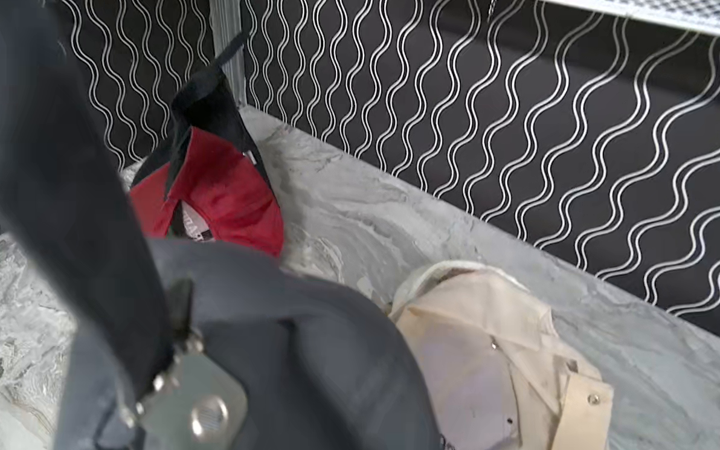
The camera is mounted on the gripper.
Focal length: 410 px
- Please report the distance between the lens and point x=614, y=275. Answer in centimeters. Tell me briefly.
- Close to 63.1 centimeters.
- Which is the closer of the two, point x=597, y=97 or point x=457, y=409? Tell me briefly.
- Point x=457, y=409, I think.
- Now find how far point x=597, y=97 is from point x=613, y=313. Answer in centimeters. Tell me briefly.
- 24.6 centimeters or so.
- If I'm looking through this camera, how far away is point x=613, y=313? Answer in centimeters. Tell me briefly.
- Looks like 58.2 centimeters.
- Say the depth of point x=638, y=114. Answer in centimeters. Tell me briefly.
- Roughly 54.8 centimeters.
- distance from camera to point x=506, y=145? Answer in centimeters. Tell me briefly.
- I'd say 63.9 centimeters.
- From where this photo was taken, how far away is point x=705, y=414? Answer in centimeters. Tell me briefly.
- The camera is 50.0 centimeters from point x=705, y=414.
